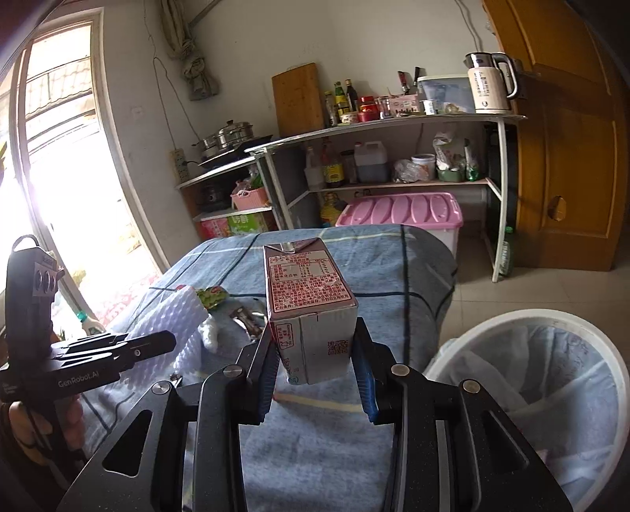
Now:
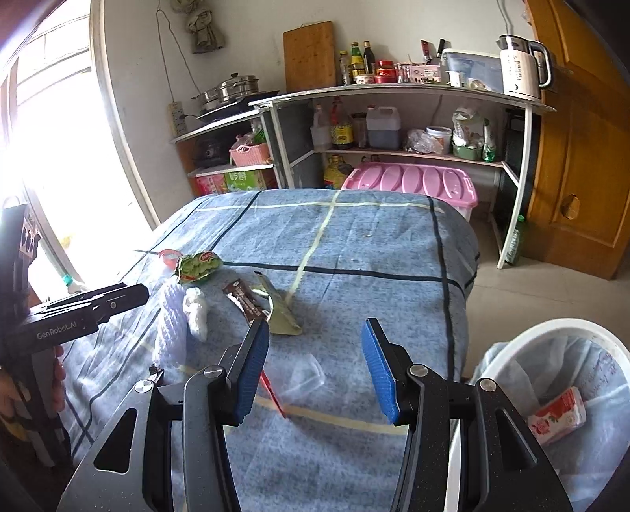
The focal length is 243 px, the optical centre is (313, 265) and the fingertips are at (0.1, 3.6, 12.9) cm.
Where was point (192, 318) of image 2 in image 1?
[205, 335]
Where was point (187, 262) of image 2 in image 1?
[200, 295]
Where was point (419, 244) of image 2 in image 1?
[387, 267]
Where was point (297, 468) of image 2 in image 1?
[284, 439]
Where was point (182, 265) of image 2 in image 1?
[196, 297]
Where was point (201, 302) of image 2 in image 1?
[212, 324]
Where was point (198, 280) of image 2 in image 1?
[209, 309]
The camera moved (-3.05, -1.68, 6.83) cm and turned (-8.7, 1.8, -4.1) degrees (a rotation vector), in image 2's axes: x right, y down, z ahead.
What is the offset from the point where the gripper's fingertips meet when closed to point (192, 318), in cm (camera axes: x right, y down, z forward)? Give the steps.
Same point in image 1: (205, 335)
Lens distortion: too large to triangulate
Depth by eye: about 22.0 cm
Right of the camera: about -12.2 cm
Down from the camera: about 5.4 cm
From the fingertips = (right, down, depth) - fingertips = (-12.2, 5.4, 22.0) - (0.1, 3.6, 12.9) = (-12.3, 1.8, 9.1) cm
Is that point where the fingertips would close? no
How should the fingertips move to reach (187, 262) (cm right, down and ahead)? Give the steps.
Same point in image 1: (200, 295)
Lens distortion: too large to triangulate
Depth by eye: about 29.0 cm
Right of the camera: about -16.6 cm
Down from the camera: about -0.3 cm
From the fingertips = (right, down, depth) - fingertips = (-16.6, -0.3, 29.0) - (0.1, 3.6, 12.9) = (-16.7, -3.9, 16.1) cm
Is that point where the fingertips would close? no
